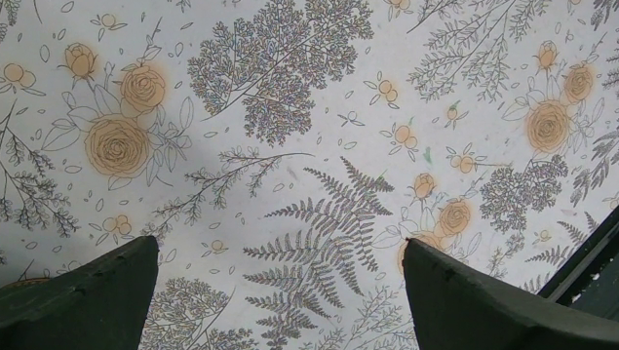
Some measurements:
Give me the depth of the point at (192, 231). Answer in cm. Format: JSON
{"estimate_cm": 28.3}
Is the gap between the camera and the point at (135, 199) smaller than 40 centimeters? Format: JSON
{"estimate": true}
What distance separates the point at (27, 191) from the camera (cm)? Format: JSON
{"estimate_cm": 25.0}
